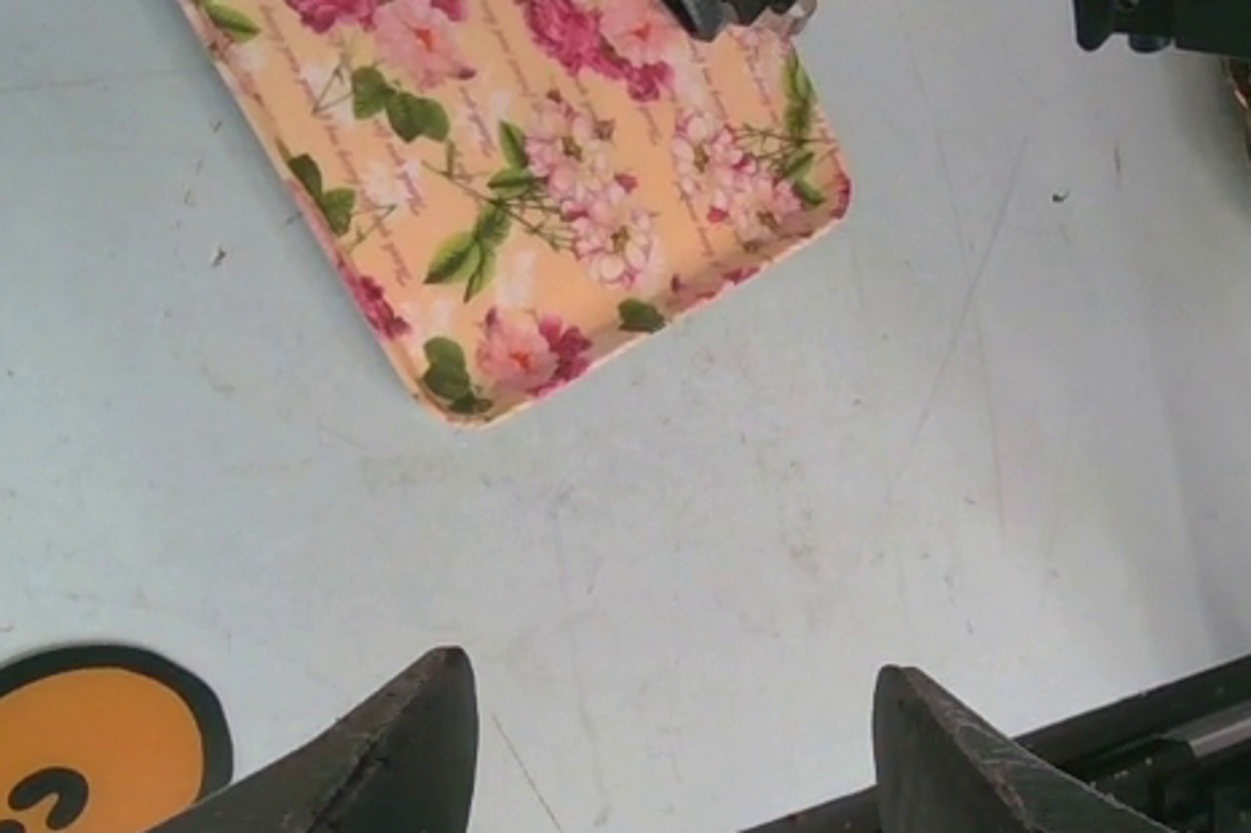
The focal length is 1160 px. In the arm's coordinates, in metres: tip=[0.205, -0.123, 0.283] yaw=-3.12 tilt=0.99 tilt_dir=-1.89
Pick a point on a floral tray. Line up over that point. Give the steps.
Floral tray: pixel (553, 164)
Going straight down, the gripper lands at: (311, 622)
Gap right in the image ≈ 0.087 m
Gap up in the image ≈ 0.172 m
Image right, in the arm's axes = (cos(yaw), sin(yaw)) = (cos(-3.12), sin(-3.12)) = (-1.000, -0.022)
Image up, in the arm's axes = (-sin(yaw), cos(yaw)) = (0.022, -1.000)
Move = gap right × image right + gap up × image up = 0.087 × (-1.000, -0.022) + 0.172 × (0.022, -1.000) = (-0.083, -0.174) m
Goal = tip + move = (0.205, -0.123) + (-0.083, -0.174) = (0.122, -0.297) m
Length of the move = √((-0.083)² + (-0.174)²) = 0.193 m
Lined up before the move (within 0.02 m)? 0.193 ≥ 0.02, so no
